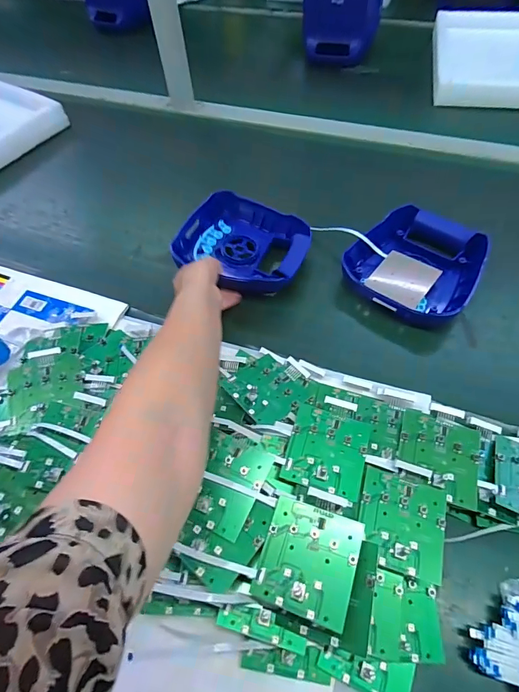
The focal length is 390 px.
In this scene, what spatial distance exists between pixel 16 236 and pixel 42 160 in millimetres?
261

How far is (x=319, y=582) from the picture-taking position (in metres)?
0.309

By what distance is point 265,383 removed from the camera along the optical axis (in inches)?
17.46

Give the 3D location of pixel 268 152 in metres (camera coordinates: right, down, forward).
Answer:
(0.019, -0.399, 0.807)

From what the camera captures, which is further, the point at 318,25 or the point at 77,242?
the point at 318,25

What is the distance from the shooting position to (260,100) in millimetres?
1129

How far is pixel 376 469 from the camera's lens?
0.378 m

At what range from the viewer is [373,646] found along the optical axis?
12.44 inches

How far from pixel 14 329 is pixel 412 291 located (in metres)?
0.545

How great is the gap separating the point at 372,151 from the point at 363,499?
2.293ft

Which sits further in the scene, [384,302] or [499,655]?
[384,302]

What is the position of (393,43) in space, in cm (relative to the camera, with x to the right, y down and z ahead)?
(35.4, -80.4, 103.8)

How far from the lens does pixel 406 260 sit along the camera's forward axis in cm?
55.2

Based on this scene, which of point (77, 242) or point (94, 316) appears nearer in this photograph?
point (94, 316)

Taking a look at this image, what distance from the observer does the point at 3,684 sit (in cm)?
13.5

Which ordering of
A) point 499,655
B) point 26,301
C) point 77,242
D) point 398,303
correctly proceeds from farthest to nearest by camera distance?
1. point 77,242
2. point 26,301
3. point 398,303
4. point 499,655

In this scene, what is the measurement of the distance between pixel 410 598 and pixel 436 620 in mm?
25

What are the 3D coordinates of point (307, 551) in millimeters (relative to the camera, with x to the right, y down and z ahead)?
(39, 169, 321)

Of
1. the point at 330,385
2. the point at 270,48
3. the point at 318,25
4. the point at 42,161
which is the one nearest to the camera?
the point at 330,385

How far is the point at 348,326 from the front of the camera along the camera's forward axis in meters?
0.551

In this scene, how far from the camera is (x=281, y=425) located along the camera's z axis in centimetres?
40.1

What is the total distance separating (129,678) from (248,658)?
0.339 ft

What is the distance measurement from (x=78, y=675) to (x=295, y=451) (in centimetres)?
25.4
